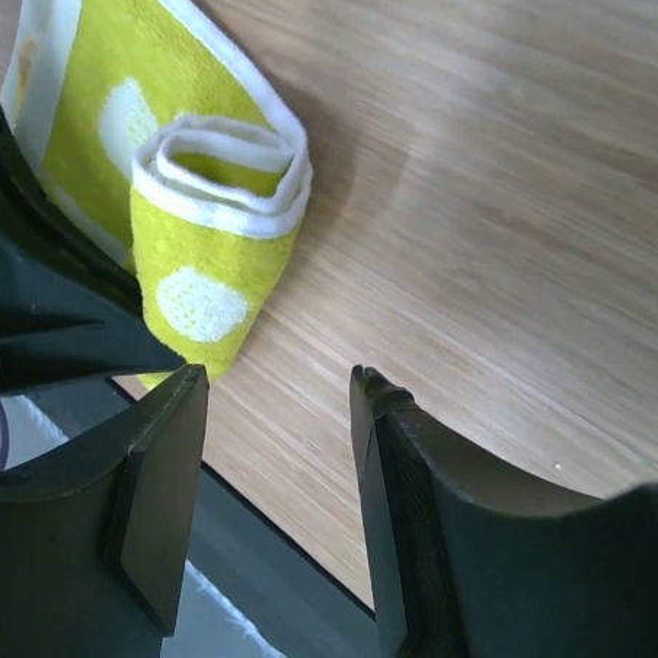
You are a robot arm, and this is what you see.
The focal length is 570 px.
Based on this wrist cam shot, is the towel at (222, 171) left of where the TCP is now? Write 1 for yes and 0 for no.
1
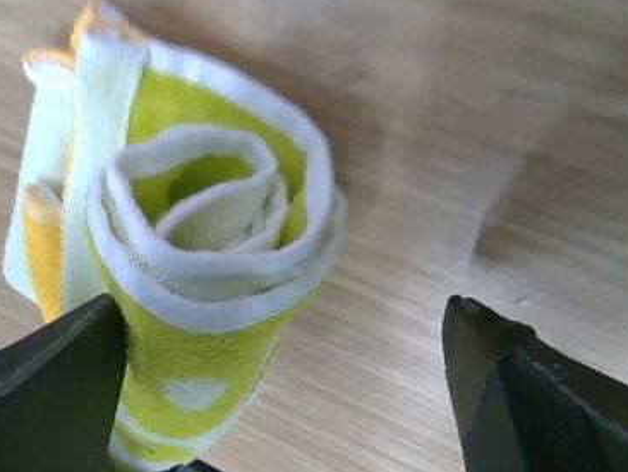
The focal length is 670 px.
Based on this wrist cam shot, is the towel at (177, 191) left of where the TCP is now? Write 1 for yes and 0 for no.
1
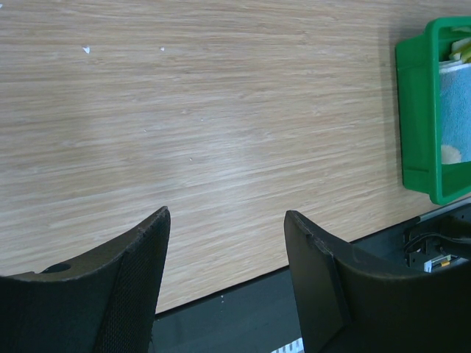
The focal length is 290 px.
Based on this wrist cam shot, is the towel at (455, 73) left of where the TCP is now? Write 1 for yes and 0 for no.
0
